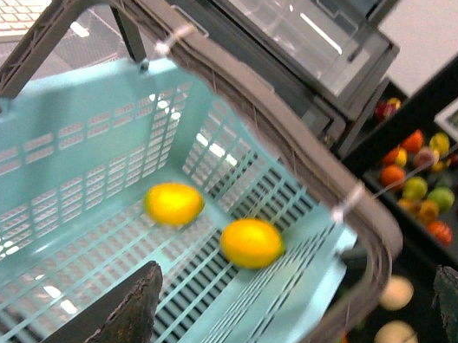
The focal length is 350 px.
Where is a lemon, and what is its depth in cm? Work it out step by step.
Pixel: (251, 242)
Edges: (228, 258), (274, 227)
Size in pixels = sqrt((274 - 228)^2 + (258 - 227)^2) = 55 px
Real size ≈ 7.6 cm
Distance = focal length * real size / size in pixels = 350 * 7.6 / 55 = 48.4 cm
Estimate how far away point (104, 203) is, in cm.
44.2
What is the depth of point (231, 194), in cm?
50.8
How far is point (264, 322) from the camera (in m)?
0.305
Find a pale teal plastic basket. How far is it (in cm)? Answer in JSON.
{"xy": [91, 136], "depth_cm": 33.9}
